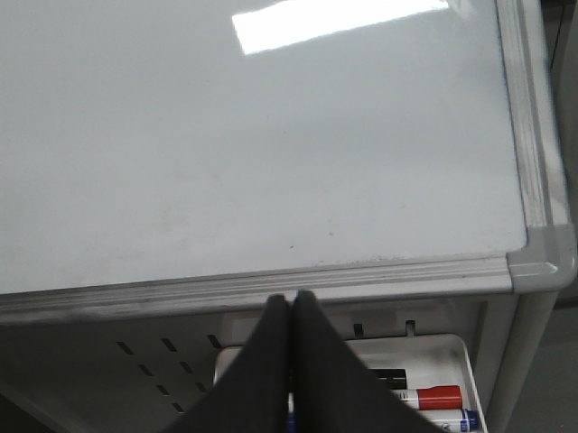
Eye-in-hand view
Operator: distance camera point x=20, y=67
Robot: 0.266 m.
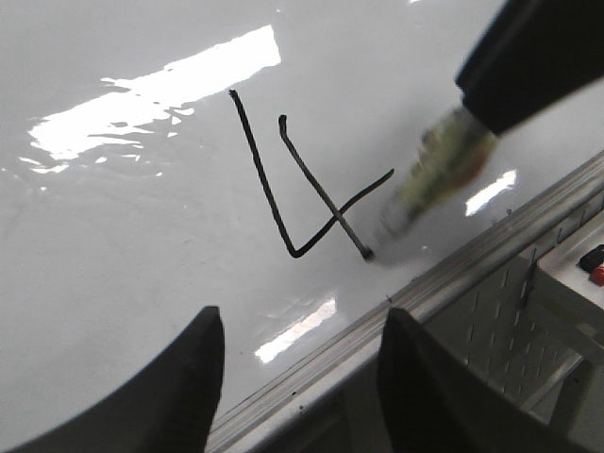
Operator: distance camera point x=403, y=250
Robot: 0.248 m.
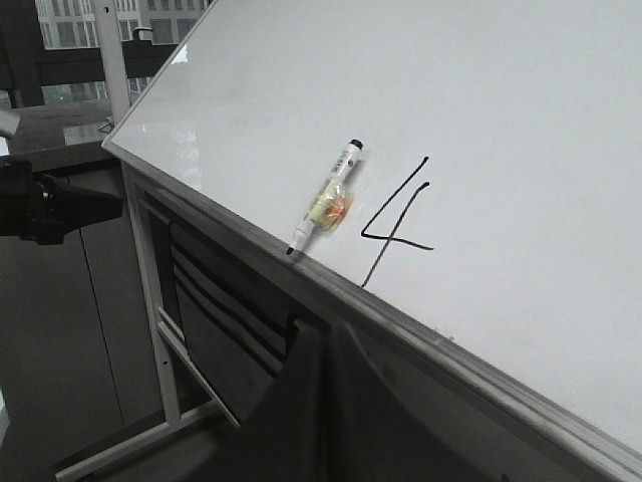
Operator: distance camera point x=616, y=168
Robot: 0.343 m.
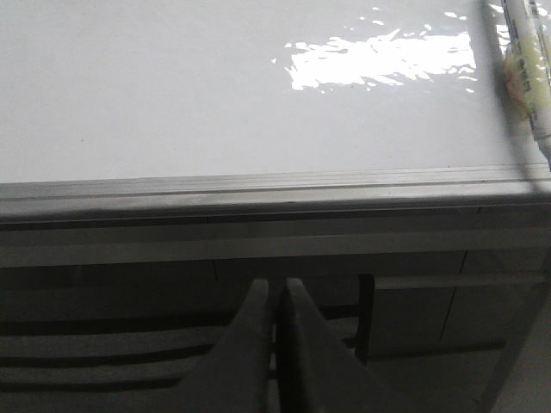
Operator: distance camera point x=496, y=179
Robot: 0.239 m.
